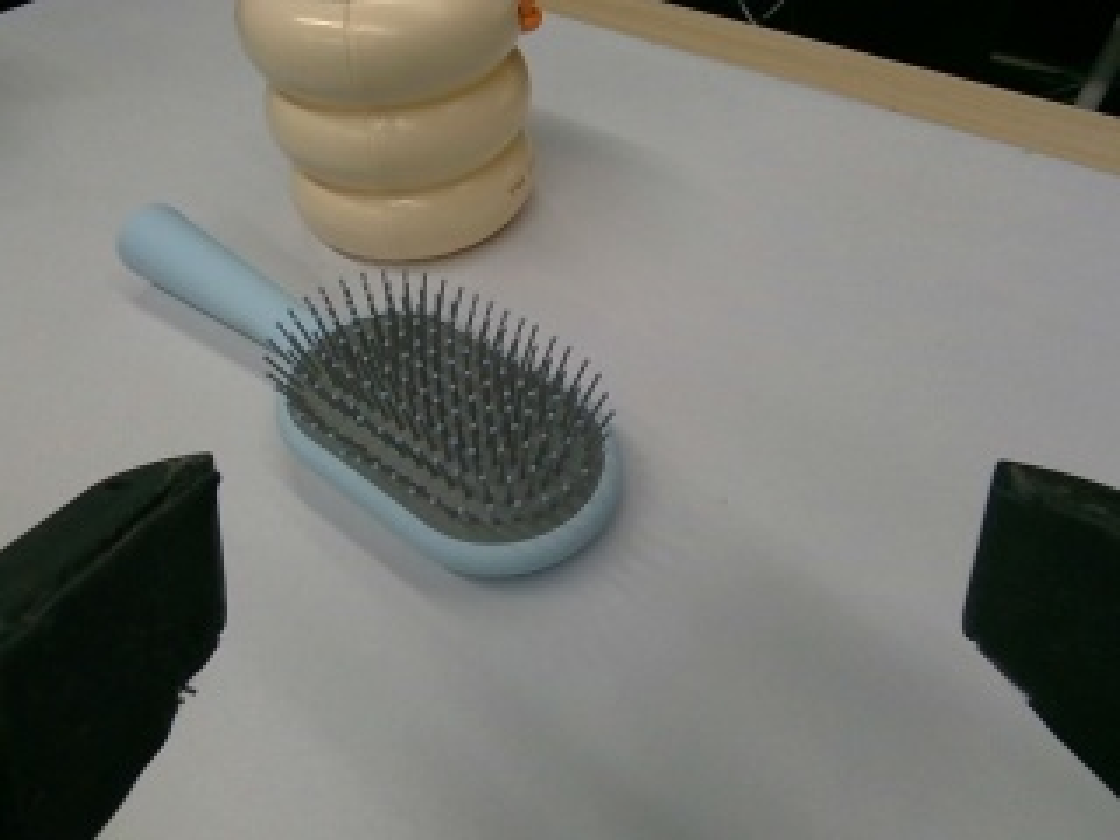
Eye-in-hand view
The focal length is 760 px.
Which side of the hairbrush handle at column 169, row 253, right or left from the camera's view, can a gripper come in from sideways with no risk of bumping the brush at column 442, row 411? -> left
Trimming the picture strip by strip from its top, does the hairbrush handle at column 169, row 253 survive longer than the brush at column 442, row 411? -> no
Should a rope on the hairbrush handle at column 169, row 253 be pulled leftwards to centre it in the frame? -> no
